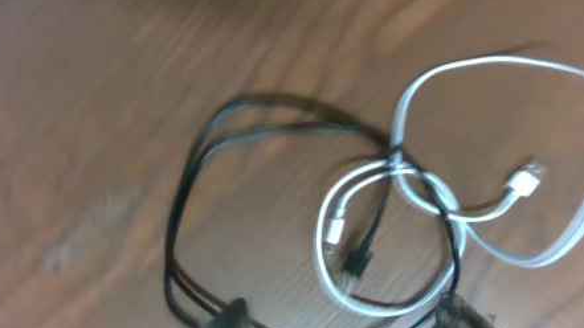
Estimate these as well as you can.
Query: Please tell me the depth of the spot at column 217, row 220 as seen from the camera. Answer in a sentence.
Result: The depth is 305 mm.
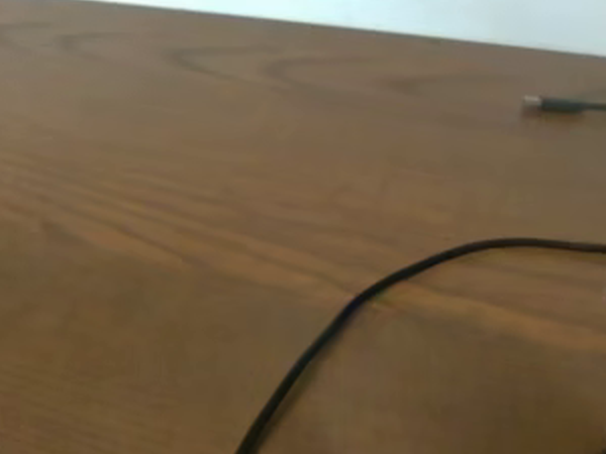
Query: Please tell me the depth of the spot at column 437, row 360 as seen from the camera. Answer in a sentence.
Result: The depth is 296 mm.
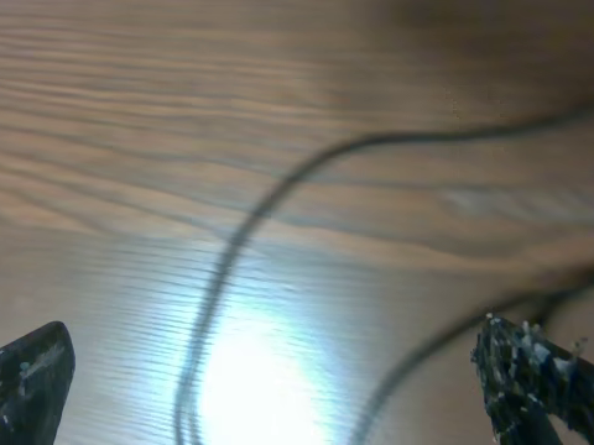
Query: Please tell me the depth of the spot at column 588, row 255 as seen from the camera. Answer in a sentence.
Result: The depth is 225 mm.
